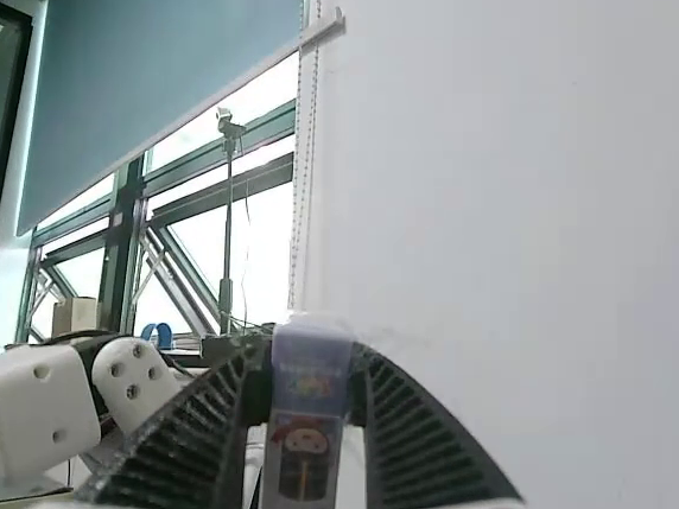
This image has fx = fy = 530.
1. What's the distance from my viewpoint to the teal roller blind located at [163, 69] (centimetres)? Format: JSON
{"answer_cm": 150.0}
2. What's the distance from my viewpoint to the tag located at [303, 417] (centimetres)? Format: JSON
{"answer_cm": 12.0}
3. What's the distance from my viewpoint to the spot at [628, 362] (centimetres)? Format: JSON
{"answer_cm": 46.8}
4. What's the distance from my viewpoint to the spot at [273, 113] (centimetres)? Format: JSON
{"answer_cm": 123.4}
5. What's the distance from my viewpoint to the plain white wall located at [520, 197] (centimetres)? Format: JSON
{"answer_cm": 56.1}
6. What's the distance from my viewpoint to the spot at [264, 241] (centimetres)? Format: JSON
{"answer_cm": 119.7}
